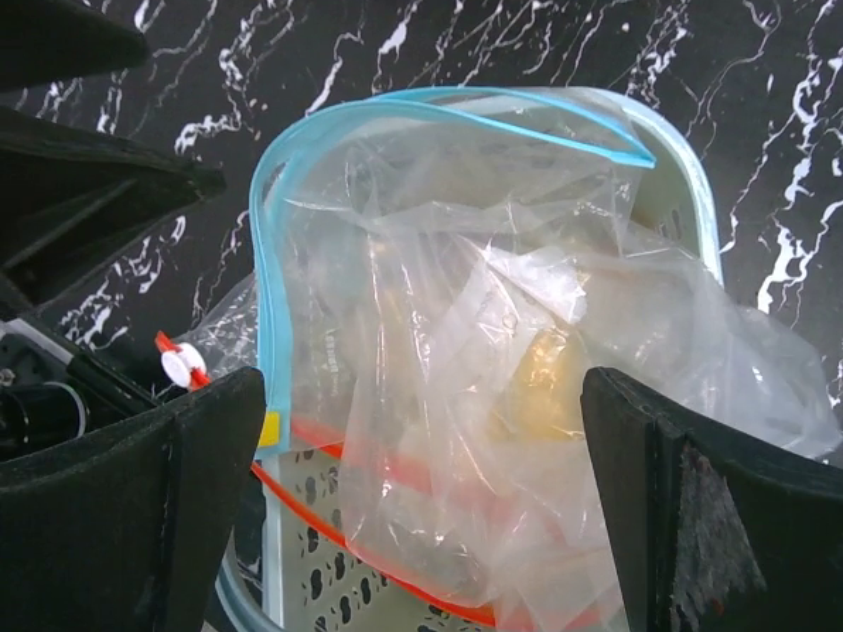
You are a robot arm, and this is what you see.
Prompt: Along the tool's pointing axis, how far past the tip is the bag at [467, 325]? Give it in cm.
Response: 6.9

Prompt: Is my end effector aligned on the bag at [467, 325] inside 4cm? Return a boolean.
Response: False

